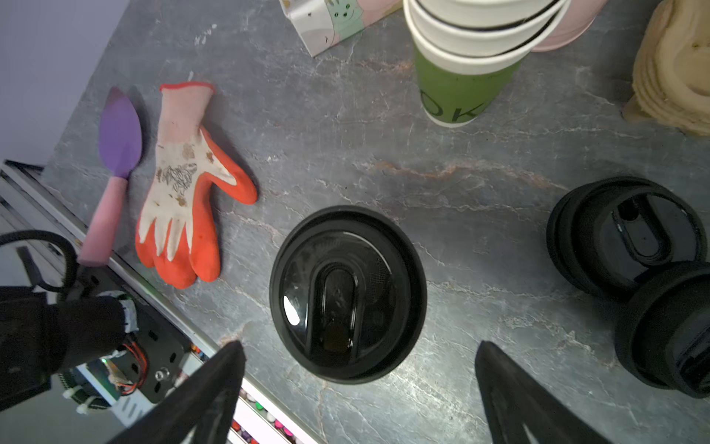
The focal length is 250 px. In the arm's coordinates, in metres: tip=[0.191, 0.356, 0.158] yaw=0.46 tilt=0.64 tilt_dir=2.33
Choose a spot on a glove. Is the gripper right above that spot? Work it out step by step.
Glove: at (176, 233)
Spot straight below the gripper: (369, 337)
Gap right in the picture: about -0.232 m
Gap up in the picture: about 0.057 m
Picture right, in the arm's axes = (cos(yaw), sin(yaw)) = (cos(0.46), sin(0.46)) = (0.896, 0.444)
Picture up, in the arm's axes = (-sin(yaw), cos(yaw)) = (-0.444, 0.896)
Move = gap right * picture right + gap up * picture up = -0.232 * (0.896, 0.444) + 0.057 * (-0.444, 0.896) = (-0.233, -0.052) m
Target = tip + move = (0.191, 0.356) + (-0.233, -0.052) = (-0.042, 0.304) m
Distance to move = sqrt((-0.233)^2 + (-0.052)^2) = 0.239 m
Lined up (within 0.02 m)? 0.239 >= 0.02, so no
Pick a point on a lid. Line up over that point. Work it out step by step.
Lid: at (348, 284)
Spot straight below the gripper: (369, 337)
Gap right in the picture: about -0.009 m
Gap up in the picture: about 0.024 m
Picture right, in the arm's axes = (cos(yaw), sin(yaw)) = (cos(0.46), sin(0.46)) = (0.896, 0.444)
Picture up, in the arm's axes = (-sin(yaw), cos(yaw)) = (-0.444, 0.896)
Move = gap right * picture right + gap up * picture up = -0.009 * (0.896, 0.444) + 0.024 * (-0.444, 0.896) = (-0.019, 0.018) m
Target = tip + move = (0.191, 0.356) + (-0.019, 0.018) = (0.172, 0.374) m
Distance to move = sqrt((-0.019)^2 + 0.018^2) = 0.026 m
Lined up already (within 0.02 m)? 0.026 >= 0.02, so no
